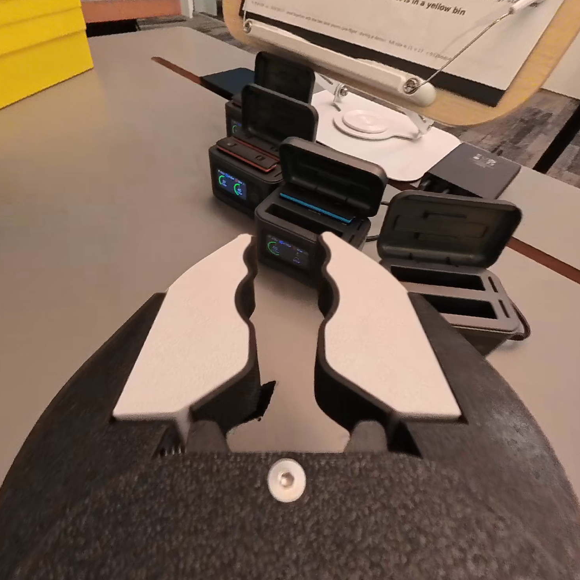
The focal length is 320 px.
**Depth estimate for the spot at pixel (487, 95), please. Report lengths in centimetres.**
22.2 centimetres

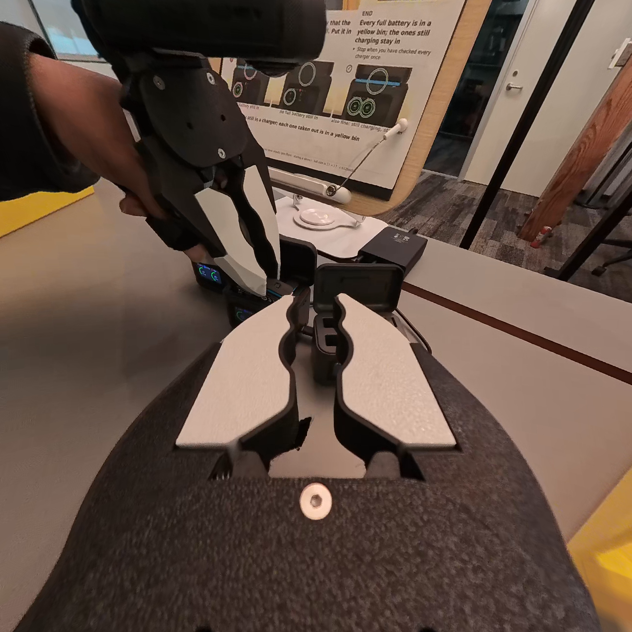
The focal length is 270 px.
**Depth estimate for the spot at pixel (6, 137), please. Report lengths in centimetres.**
15.4 centimetres

